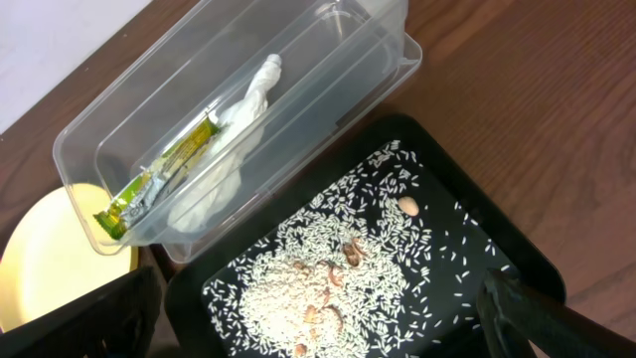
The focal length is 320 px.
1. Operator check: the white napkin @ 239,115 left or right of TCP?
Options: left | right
left
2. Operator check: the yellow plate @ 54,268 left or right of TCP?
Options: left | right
left
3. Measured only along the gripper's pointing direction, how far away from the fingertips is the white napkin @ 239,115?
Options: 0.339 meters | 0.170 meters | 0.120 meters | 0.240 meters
0.240 meters
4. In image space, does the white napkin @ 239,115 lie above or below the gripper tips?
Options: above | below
above
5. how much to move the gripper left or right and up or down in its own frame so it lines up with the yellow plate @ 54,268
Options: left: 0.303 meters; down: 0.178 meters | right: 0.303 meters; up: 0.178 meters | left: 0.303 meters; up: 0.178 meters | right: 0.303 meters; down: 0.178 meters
left: 0.303 meters; down: 0.178 meters
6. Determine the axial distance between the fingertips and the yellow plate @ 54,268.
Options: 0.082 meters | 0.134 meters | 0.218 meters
0.218 meters
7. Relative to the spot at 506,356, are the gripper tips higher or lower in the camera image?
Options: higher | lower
higher
